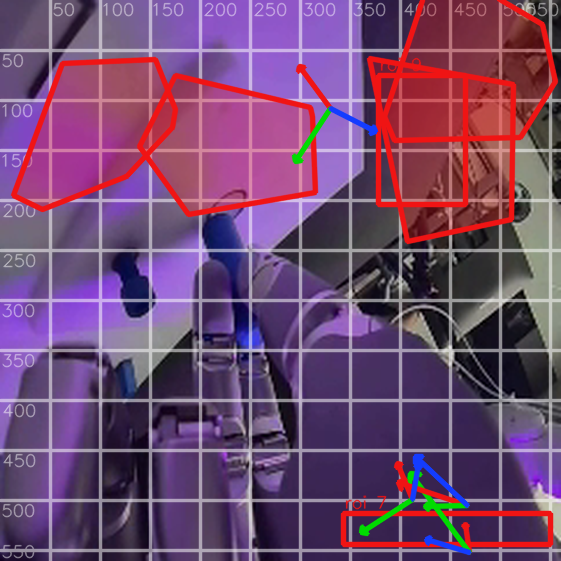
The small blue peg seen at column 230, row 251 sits 143 mm from the camera.
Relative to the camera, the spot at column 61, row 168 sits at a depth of 81 mm.
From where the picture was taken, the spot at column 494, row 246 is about 1270 mm away.
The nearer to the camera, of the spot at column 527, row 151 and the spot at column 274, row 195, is the spot at column 274, row 195.
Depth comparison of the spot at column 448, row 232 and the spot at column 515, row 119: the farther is the spot at column 515, row 119.
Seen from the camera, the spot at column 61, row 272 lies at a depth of 103 mm.
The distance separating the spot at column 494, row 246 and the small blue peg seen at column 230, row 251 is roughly 1527 mm.
